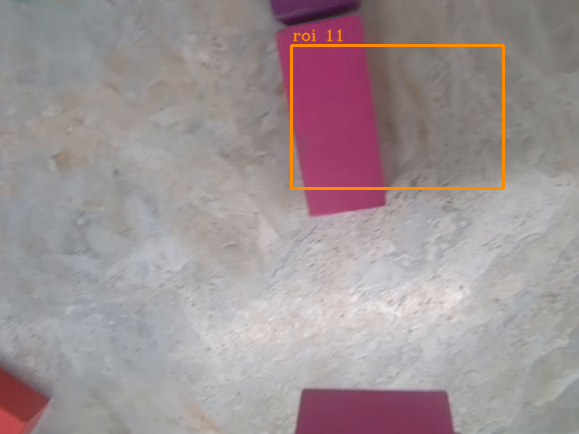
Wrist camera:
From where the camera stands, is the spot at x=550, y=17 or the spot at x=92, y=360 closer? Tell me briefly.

the spot at x=550, y=17

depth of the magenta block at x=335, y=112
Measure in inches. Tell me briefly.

5.6 inches, roughly.

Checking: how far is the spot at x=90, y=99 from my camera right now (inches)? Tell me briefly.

Looks like 7.1 inches.

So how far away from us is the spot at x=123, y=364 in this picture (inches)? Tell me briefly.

I'd estimate 8.4 inches.

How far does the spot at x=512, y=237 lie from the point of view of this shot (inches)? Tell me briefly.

The camera is 6.0 inches from the spot at x=512, y=237.

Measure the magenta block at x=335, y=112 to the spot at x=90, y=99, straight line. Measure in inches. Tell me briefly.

I get 3.9 inches.

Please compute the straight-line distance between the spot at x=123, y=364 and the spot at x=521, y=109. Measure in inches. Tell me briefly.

They're about 8.0 inches apart.

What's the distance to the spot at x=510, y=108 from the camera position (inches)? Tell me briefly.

Roughly 5.5 inches.

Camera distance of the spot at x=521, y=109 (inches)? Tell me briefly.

The depth is 5.5 inches.

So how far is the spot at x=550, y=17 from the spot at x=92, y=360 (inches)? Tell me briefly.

About 9.3 inches.

